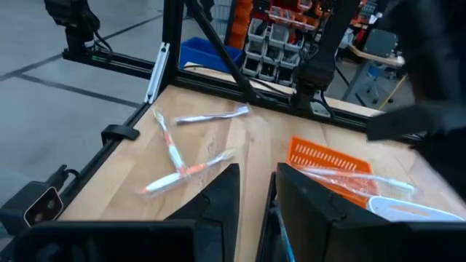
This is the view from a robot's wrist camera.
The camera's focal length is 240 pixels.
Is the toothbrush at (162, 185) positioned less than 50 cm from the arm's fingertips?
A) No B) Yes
B
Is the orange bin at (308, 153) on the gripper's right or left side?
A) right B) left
A
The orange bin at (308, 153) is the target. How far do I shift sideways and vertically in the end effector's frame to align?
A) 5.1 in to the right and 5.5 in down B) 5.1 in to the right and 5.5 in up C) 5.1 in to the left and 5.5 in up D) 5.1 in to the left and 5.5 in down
A
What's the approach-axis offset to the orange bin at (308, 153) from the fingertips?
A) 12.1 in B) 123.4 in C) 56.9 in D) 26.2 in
A
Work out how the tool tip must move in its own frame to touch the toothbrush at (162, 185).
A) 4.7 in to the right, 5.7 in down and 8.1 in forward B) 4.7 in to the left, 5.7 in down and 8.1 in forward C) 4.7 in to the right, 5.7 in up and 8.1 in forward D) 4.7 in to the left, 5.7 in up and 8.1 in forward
B
